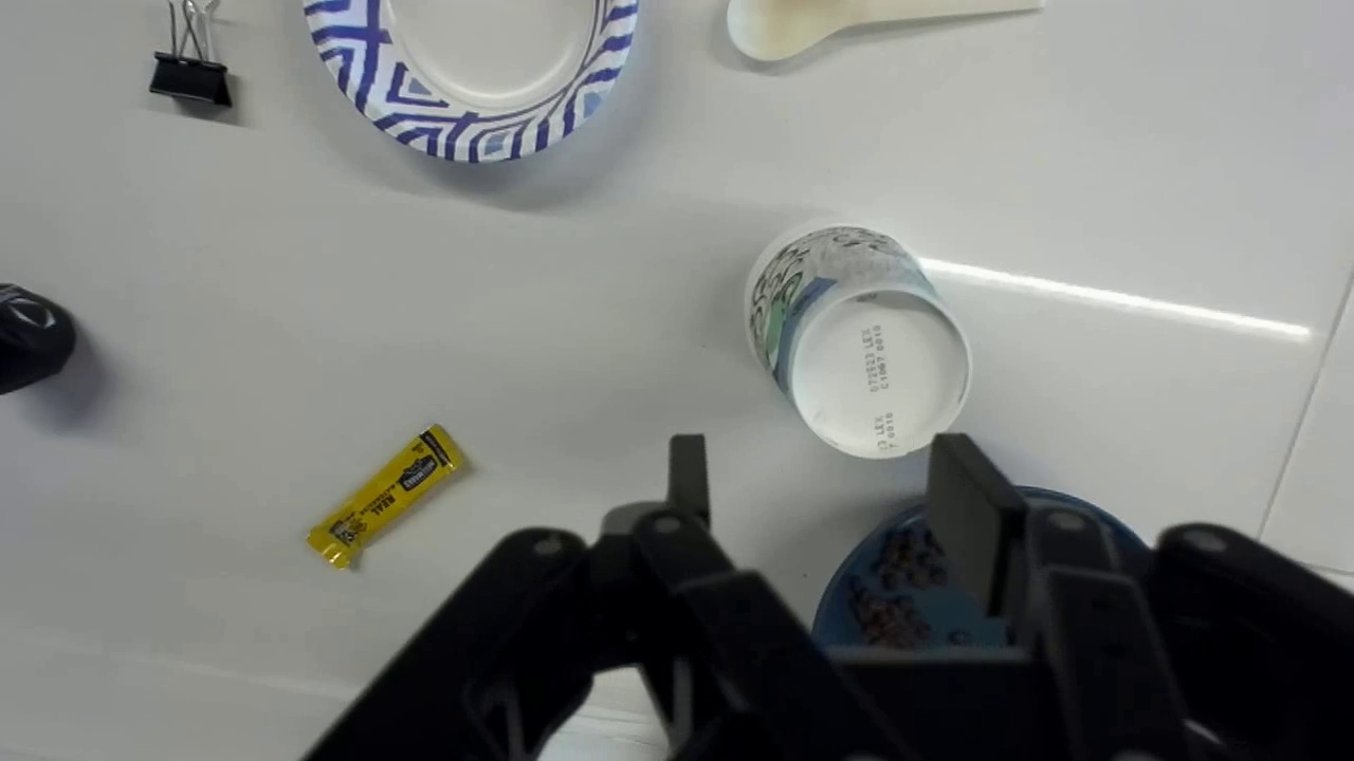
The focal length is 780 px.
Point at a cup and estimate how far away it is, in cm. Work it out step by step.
Pixel: (858, 339)
Endpoints: (785, 392), (930, 282)
Span in the image = √((930 − 785)² + (392 − 282)²) = 182 px
Actual span ≈ 6.5 cm
Depth = focal length × actual span / span in the image = 780 × 6.5 / 182 = 27.9 cm
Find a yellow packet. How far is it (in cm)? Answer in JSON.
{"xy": [430, 458], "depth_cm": 43.3}
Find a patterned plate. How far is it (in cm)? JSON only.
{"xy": [495, 128], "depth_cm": 36.7}
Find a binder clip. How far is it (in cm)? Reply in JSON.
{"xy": [190, 75], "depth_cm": 38.0}
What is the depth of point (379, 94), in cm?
35.8
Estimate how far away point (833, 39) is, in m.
0.370
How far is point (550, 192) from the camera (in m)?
0.398
